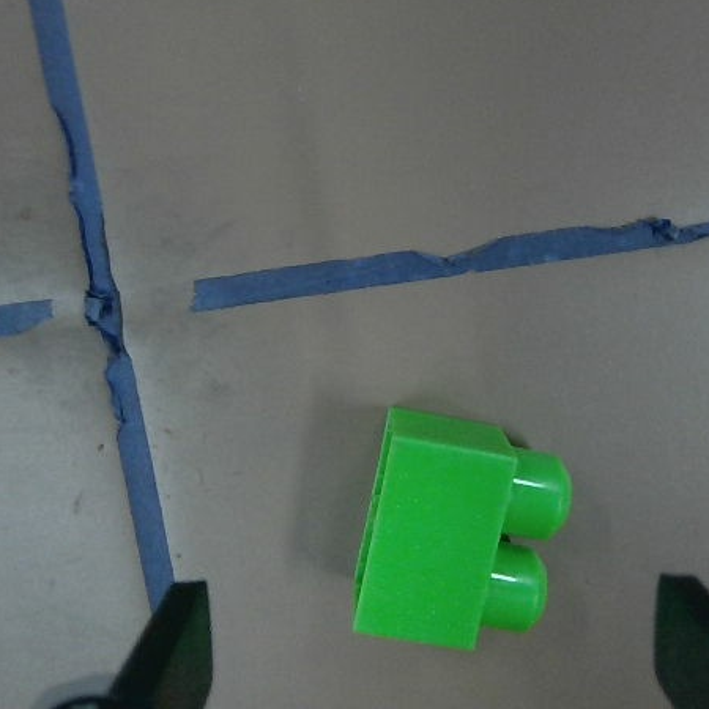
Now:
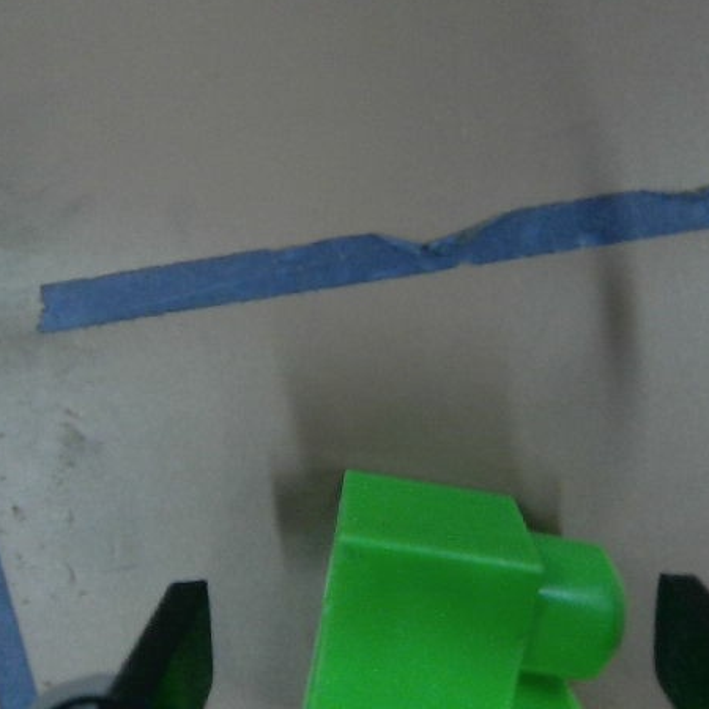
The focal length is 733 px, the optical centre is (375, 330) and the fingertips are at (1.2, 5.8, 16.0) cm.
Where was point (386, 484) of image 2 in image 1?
[416, 414]
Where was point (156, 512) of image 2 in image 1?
[262, 434]
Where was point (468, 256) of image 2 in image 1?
[473, 266]
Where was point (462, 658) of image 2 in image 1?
[466, 517]
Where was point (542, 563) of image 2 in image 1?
[517, 457]
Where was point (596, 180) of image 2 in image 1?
[556, 219]
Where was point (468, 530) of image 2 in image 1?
[470, 436]
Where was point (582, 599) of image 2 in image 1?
[542, 485]
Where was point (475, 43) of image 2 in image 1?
[482, 129]
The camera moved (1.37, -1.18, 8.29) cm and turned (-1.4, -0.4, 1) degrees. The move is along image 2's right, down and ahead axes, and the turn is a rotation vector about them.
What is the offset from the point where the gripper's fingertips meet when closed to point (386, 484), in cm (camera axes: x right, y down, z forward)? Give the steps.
Match in image 1: (416, 414)
Lens distortion: small
With the camera's turn undone = (416, 414) rotated by (1.4, 0.4, -1) degrees = (422, 395)
Shift in y = 395 - 484 = -89 px
Pixels from centre = 395 - 330 = 65 px
Depth = (focal length * move down - pixels from centre * move ahead) / shift = (733 * (-1.18) - 65 * 8.29) / (-89) = (-864.94 - 538.85) / (-89) = -1403.79 / (-89) = 15.8 cm
Right of the camera = (x - centre x) * depth / focal length = (386 - 375) * 15.8 / 733 = 0.2 cm
Down from the camera = (y - centre y) * depth / focal length = (484 - 330) * 15.8 / 733 = 3.3 cm
From the fingertips = (right, down, depth) - fingertips = (0.2, 3.3, 15.8) - (1.2, 5.8, 16.0) = (-1.0, -2.5, -0.2) cm
Between the fingers? no
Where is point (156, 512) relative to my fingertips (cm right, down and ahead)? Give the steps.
Match in image 1: (262, 434)
Lens distortion: small
With the camera's turn undone = (262, 434) rotated by (1.4, 0.4, -1) degrees = (269, 418)
Shift in x = 269 - 156 = 113 px
Pixels from centre = 269 - 375 = -106 px
Depth = (focal length * move right - pixels from centre * move ahead) / shift = (733 * 1.37 - (-106) * 8.29) / 113 = (1004.21 - (-878.74)) / 113 = 1882.95 / 113 = 16.7 cm
Right of the camera = (x - centre x) * depth / focal length = (156 - 375) * 16.7 / 733 = -5.0 cm
Down from the camera = (y - centre y) * depth / focal length = (512 - 330) * 16.7 / 733 = 4.1 cm
From the fingertips = (right, down, depth) - fingertips = (-5.0, 4.1, 16.7) - (1.2, 5.8, 16.0) = (-6.2, -1.7, 0.7) cm
Between the fingers? no
